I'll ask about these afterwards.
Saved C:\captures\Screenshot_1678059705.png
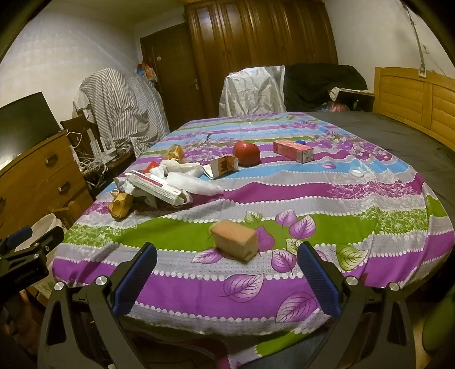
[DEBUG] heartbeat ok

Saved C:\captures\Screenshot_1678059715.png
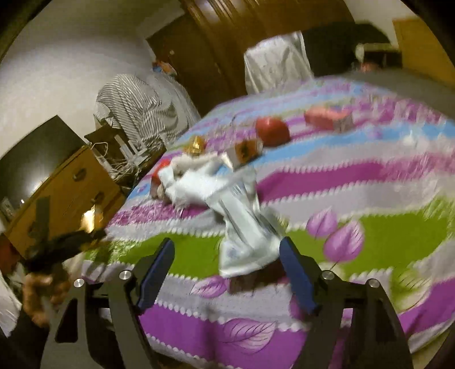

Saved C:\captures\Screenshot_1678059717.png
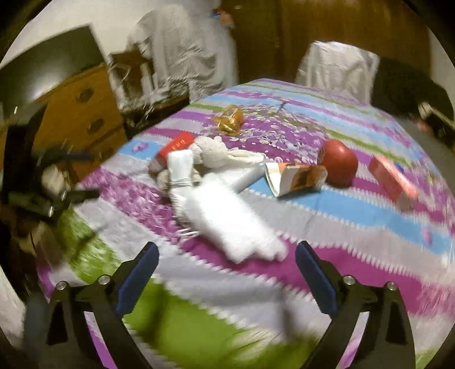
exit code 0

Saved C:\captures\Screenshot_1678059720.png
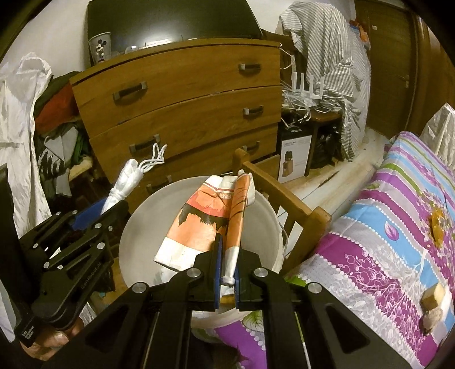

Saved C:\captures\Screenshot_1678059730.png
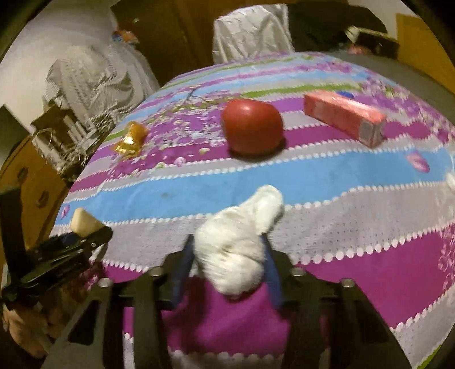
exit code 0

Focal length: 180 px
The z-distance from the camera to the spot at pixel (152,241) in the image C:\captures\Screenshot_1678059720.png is 30.6 cm.
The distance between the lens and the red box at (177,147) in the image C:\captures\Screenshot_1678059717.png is 22.3 cm.
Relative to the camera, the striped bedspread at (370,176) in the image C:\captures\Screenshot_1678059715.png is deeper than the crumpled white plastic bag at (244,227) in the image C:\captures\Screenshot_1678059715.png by 3.3 cm.
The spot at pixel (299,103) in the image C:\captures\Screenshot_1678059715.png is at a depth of 59.5 cm.
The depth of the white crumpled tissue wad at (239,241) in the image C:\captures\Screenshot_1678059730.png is 9.4 cm.
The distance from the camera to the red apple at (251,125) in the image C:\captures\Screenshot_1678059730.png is 17.2 cm.
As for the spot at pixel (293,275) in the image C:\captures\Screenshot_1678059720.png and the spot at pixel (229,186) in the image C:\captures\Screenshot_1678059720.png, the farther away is the spot at pixel (293,275) in the image C:\captures\Screenshot_1678059720.png.
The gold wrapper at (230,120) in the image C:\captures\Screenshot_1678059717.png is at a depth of 37.2 cm.
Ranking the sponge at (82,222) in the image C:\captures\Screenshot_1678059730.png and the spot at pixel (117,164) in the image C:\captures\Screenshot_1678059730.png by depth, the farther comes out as the spot at pixel (117,164) in the image C:\captures\Screenshot_1678059730.png.
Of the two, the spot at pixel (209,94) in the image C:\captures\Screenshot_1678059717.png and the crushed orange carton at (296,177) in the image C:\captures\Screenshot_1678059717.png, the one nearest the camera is the crushed orange carton at (296,177) in the image C:\captures\Screenshot_1678059717.png.
